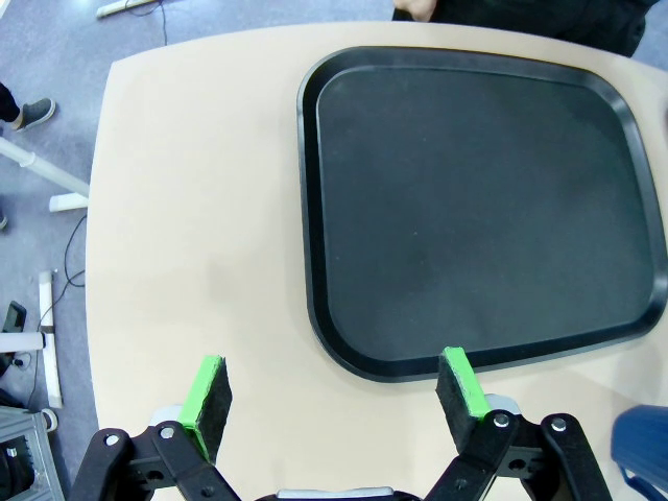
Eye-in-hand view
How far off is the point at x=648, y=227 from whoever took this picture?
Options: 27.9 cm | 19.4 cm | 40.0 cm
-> 27.9 cm
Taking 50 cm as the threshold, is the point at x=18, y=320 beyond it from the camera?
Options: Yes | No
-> Yes
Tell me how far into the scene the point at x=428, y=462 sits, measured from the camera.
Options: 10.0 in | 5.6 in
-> 10.0 in
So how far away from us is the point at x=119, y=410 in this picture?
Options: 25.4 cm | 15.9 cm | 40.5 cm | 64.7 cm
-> 25.4 cm
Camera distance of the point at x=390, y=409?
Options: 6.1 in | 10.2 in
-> 10.2 in
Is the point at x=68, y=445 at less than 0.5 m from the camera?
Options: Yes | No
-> No
